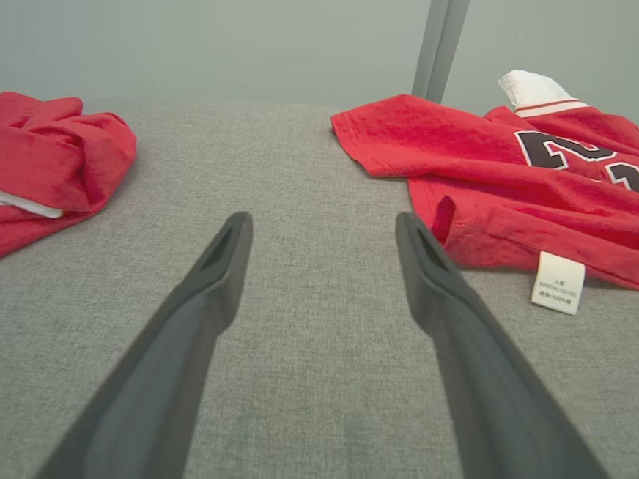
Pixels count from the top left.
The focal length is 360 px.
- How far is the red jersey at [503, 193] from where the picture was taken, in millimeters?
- approximately 276 mm
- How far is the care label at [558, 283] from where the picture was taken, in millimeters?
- approximately 204 mm
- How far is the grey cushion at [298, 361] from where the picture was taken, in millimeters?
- approximately 176 mm
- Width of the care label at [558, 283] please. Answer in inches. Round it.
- approximately 1 in
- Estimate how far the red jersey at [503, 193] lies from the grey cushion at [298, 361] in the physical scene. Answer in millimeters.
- approximately 204 mm
